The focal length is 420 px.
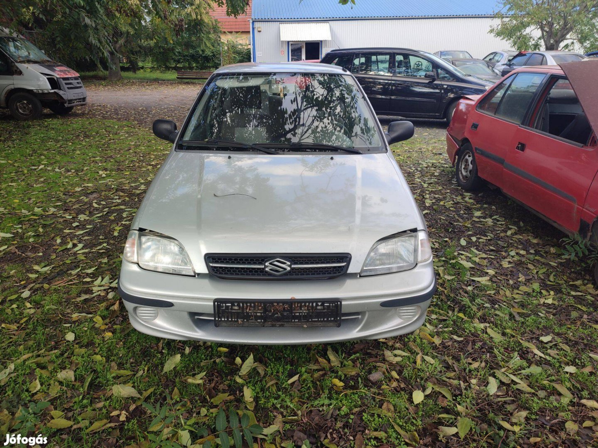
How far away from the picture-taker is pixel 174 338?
2318 millimetres

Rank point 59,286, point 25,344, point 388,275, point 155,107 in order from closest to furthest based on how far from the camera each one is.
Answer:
point 388,275 < point 25,344 < point 59,286 < point 155,107

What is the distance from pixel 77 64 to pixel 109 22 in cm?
1677

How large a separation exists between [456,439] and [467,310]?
121cm

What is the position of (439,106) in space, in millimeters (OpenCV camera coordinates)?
(3172, -2657, 9461)

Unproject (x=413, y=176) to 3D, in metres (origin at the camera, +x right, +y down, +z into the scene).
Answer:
(1.72, -0.71, 6.30)

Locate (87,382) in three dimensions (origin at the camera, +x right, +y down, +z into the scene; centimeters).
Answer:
(-121, 90, 239)

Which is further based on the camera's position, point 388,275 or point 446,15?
point 446,15

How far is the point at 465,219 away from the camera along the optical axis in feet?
15.6

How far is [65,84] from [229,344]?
10068 mm

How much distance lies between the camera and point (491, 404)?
2.31m

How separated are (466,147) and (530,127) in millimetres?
1290

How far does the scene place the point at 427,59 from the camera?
9.57 meters

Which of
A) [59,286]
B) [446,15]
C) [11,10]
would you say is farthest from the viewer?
[446,15]

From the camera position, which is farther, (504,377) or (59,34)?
(59,34)

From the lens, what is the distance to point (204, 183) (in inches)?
105

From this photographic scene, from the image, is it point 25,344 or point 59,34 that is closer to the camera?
point 25,344

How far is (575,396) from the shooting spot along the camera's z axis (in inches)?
93.0

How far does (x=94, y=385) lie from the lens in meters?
2.39

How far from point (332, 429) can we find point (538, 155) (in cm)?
316

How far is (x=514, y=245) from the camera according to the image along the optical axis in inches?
162

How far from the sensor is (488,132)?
4762 millimetres

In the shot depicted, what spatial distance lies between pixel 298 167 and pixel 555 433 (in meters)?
2.08
